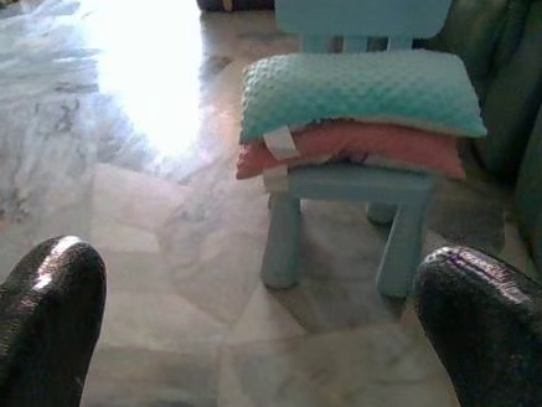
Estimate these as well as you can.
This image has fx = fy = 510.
Straight-line distance, the surface at (170,185) to the surface at (319,160): 23.8 inches.
Relative to the camera, the surface at (319,160) sits at a depth of 37.9 inches.
The surface at (478,319) lies at roughly 3.3 inches from the camera.
Ranking the surface at (402,348) and the surface at (185,205) by depth, the farther comes out as the surface at (185,205).
The estimated depth of the surface at (170,185) from the camera is 56.5 inches.
